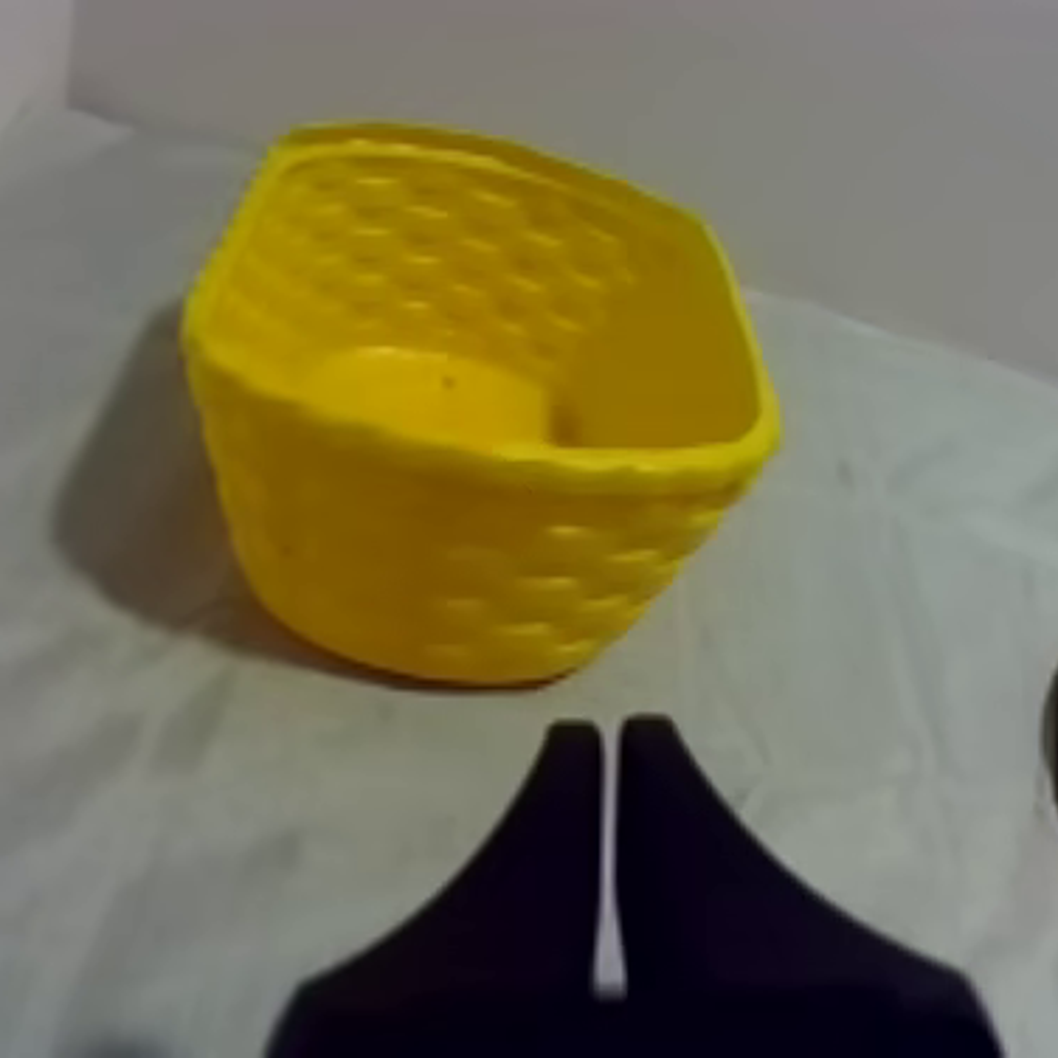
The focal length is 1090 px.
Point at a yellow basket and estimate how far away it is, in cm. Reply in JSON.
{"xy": [479, 375], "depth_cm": 51.6}
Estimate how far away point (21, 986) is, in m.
0.244
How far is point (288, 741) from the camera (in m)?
0.334
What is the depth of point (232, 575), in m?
0.380
